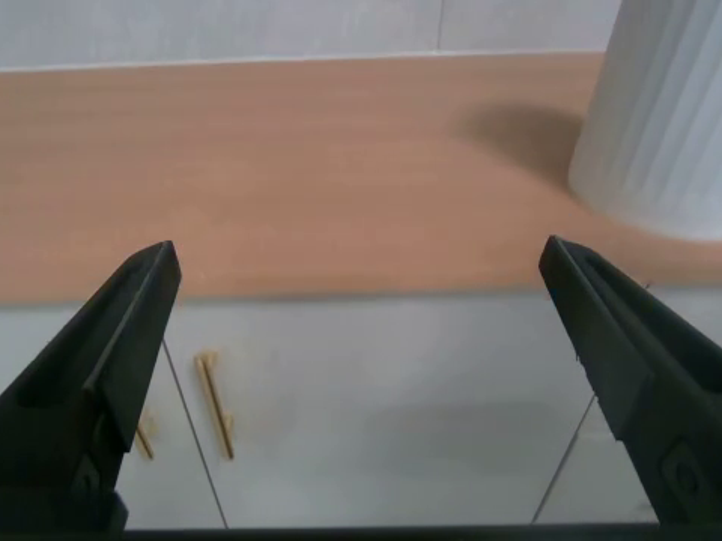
[INFO] measured depth of the cabinet doors seen at (x=372, y=421): 500 millimetres
[INFO] lens-to-spot at (x=471, y=161) distance: 520 millimetres
[INFO] farther of the spot at (x=57, y=137) and the spot at (x=109, y=233): The spot at (x=57, y=137)
[INFO] the spot at (x=92, y=111) observed depth: 630 millimetres
[INFO] the spot at (x=349, y=391) depth from viewpoint: 460 millimetres
[INFO] range the spot at (x=92, y=111) to the cabinet doors seen at (x=372, y=421): 536 millimetres
[INFO] real distance the spot at (x=397, y=373) to the spot at (x=57, y=137): 483 millimetres
[INFO] the spot at (x=397, y=373) camera range: 448 millimetres
